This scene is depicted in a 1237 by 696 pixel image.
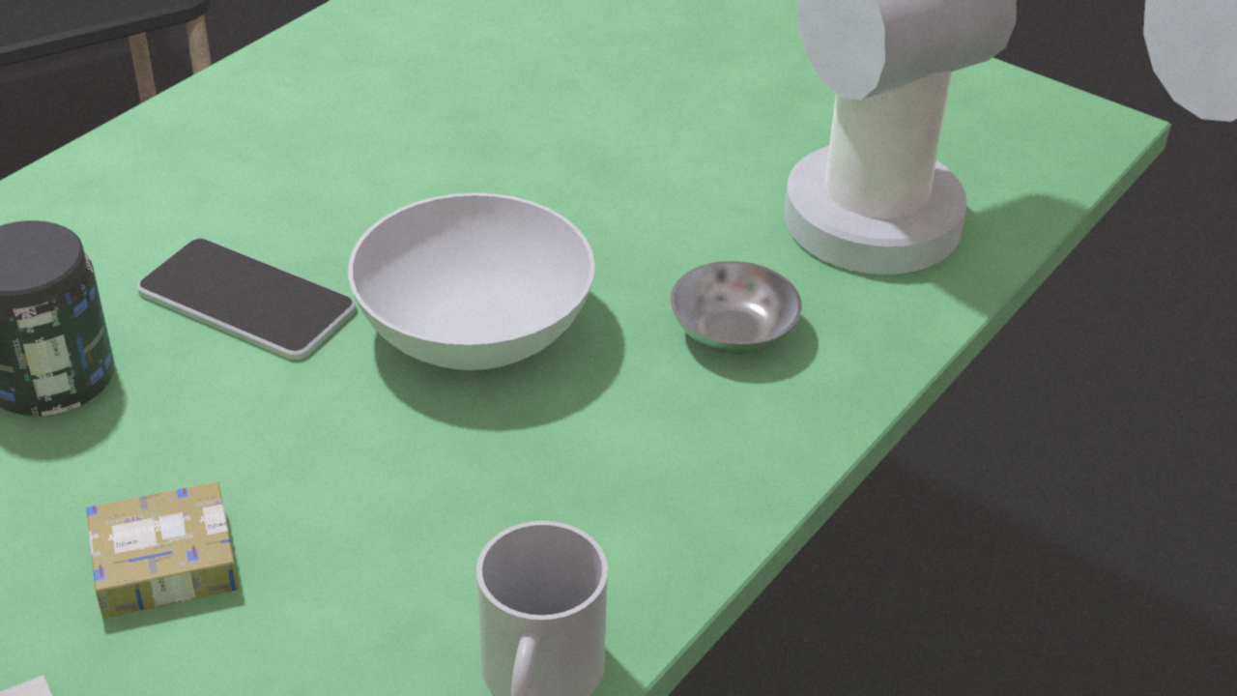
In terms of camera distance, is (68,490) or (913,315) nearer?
(68,490)

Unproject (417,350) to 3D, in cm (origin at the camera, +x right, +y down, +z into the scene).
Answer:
(-13.8, 0.2, 116.1)

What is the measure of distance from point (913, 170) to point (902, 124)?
47 mm

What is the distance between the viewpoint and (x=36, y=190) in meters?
1.37

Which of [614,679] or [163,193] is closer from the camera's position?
[614,679]

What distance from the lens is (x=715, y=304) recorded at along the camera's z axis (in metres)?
1.27

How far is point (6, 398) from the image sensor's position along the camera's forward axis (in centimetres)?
115.3

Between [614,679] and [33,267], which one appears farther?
[33,267]

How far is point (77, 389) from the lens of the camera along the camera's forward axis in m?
1.16

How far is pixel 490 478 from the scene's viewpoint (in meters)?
1.13

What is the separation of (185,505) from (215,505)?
0.02 meters

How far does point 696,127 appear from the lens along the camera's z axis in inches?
57.57

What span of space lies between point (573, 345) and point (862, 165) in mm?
262

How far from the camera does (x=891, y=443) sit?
3.932ft

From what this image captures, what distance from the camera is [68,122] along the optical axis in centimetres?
300.0

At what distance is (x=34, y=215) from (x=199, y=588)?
44.4cm

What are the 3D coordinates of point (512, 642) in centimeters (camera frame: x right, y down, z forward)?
(-6.0, 16.6, 95.0)

